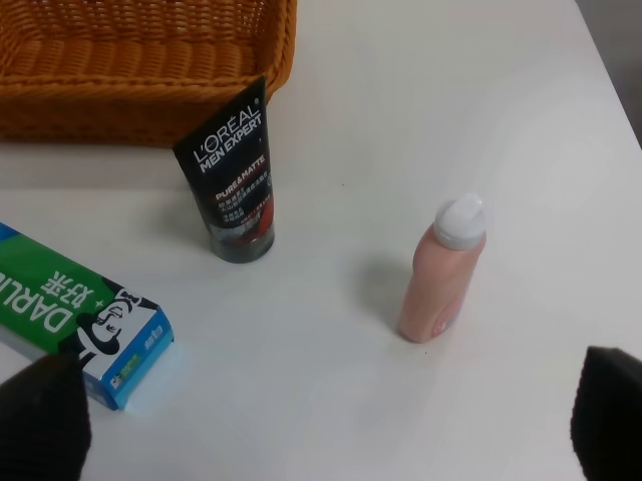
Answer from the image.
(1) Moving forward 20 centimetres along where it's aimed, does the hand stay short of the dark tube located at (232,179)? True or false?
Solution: True
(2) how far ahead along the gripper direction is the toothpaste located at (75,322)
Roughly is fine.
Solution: 22 centimetres
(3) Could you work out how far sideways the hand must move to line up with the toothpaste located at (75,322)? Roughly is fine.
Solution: 15 centimetres left
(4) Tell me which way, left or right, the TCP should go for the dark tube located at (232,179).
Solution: Left
